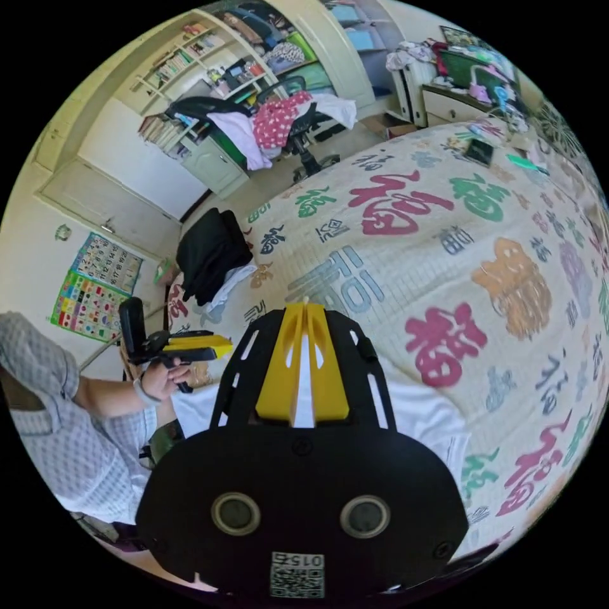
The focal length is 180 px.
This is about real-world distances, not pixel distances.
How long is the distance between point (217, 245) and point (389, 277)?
1.116 feet

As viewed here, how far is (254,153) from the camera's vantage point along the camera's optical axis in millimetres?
597

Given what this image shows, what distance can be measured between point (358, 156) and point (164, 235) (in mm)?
2580

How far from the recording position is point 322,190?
1.347ft

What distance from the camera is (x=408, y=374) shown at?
22.7 centimetres

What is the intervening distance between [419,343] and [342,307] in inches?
5.46

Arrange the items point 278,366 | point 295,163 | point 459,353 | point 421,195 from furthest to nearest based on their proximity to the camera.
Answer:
point 295,163 > point 421,195 > point 459,353 > point 278,366

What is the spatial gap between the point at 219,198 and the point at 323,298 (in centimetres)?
220.4

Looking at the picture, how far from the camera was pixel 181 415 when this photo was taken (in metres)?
0.41

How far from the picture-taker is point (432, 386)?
8.12 inches

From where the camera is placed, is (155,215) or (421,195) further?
(155,215)

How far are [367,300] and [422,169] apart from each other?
38.9 cm

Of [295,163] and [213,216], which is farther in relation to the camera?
[295,163]

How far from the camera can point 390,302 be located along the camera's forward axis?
0.868ft

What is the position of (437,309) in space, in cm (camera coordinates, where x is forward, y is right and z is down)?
(23.0, 20.9, -0.2)

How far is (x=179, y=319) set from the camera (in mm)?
531

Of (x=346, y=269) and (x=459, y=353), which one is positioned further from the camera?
(x=346, y=269)

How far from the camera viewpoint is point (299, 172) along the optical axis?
42.79 inches

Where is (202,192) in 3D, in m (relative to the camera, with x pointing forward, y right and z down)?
(1.917, -1.374, -1.622)

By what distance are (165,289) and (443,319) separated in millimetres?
2177

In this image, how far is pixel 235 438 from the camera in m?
0.05

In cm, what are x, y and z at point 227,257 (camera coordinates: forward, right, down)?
(35.2, -15.9, -11.3)

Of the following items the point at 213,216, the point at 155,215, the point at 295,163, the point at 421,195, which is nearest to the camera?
the point at 421,195
